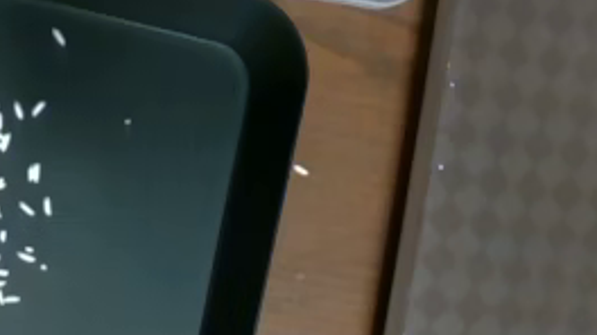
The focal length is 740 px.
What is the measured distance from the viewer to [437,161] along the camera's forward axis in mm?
308

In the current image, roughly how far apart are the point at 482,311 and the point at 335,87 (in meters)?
0.112

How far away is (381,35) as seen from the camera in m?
0.302

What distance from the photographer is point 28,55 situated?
257 millimetres

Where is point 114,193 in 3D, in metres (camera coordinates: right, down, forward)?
(-0.068, 0.010, 0.267)

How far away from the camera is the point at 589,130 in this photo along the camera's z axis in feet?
1.083

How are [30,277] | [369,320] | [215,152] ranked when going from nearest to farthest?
[30,277]
[215,152]
[369,320]

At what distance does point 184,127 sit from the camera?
275mm

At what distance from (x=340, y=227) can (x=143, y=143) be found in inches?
3.35

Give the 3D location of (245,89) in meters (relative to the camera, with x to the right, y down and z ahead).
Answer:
(-0.021, -0.029, 0.283)

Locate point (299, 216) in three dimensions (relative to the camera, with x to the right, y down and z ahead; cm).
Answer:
(0.0, 1.9, 29.2)

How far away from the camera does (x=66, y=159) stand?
0.856 feet

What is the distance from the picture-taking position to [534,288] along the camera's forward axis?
32.3 cm

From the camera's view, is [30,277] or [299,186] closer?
[30,277]

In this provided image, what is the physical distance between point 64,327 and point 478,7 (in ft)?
0.675

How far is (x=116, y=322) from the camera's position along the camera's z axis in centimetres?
26.7

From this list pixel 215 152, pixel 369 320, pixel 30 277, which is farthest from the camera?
pixel 369 320

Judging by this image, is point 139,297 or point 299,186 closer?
point 139,297

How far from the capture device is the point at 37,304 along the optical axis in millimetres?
257

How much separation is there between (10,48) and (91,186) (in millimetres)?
56

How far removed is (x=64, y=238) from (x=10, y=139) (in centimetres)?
4.1

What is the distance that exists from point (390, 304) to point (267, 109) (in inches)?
3.70

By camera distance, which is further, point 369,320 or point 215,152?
point 369,320
